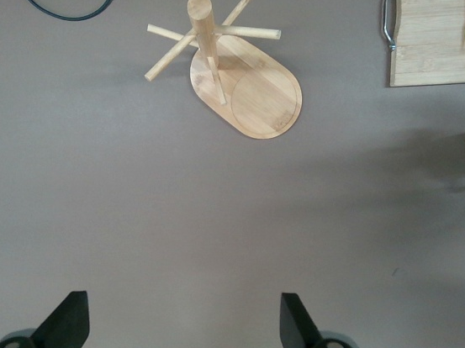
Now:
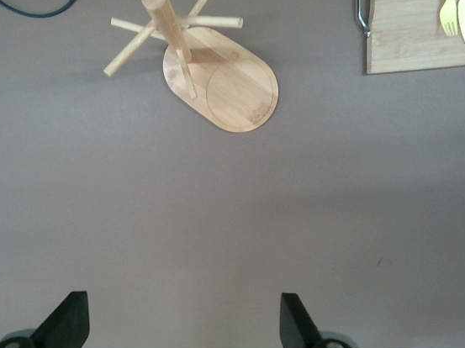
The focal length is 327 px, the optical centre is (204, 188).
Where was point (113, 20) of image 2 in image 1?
[150, 27]
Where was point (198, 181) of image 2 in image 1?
[219, 185]
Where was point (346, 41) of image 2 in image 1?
[370, 54]
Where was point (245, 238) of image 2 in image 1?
[263, 243]
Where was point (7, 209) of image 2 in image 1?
[31, 205]
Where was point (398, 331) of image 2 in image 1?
[410, 342]
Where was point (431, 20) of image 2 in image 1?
[457, 36]
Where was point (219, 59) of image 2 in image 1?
[245, 66]
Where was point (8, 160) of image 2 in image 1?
[34, 157]
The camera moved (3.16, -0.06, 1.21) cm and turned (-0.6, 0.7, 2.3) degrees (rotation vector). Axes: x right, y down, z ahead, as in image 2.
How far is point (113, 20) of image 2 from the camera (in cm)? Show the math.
Match in image 1: (150, 27)
Lens distortion: small
With the camera's turn undone = (150, 27) rotated by (0.6, -0.7, -2.3) degrees = (139, 25)
Disparity in x = 139 - 113 = 26 px
Pixels from centre = 139 - 204 = -65 px
Depth = (focal length · move right - pixels from centre · move ahead) / disparity = (327 · 3.16 - (-65) · 1.21) / 26 = (1033.32 - (-78.65)) / 26 = 1111.97 / 26 = 42.8 cm
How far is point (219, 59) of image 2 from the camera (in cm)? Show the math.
Match in image 1: (245, 66)
Lens distortion: small
With the camera's turn undone = (245, 66) rotated by (0.6, -0.7, -2.3) degrees = (236, 61)
Disparity in x = 236 - 219 = 17 px
Pixels from centre = 236 - 204 = 32 px
Depth = (focal length · move right - pixels from centre · move ahead) / disparity = (327 · 3.16 - 32 · 1.21) / 17 = (1033.32 - 38.72) / 17 = 994.6 / 17 = 58.5 cm
